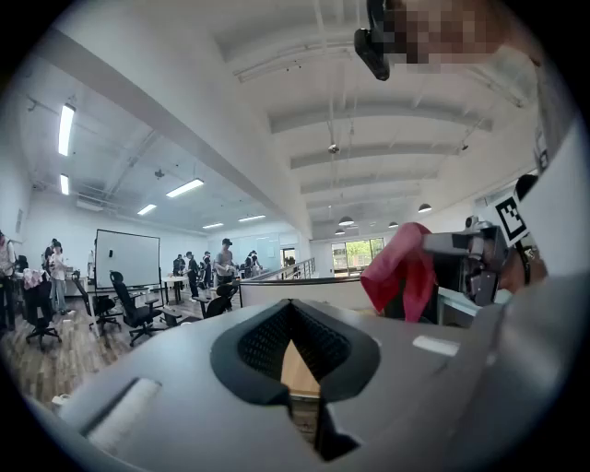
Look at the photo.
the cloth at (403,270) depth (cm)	19
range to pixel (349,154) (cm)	342
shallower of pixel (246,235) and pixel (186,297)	pixel (186,297)
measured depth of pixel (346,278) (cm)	116
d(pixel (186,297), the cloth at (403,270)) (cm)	582
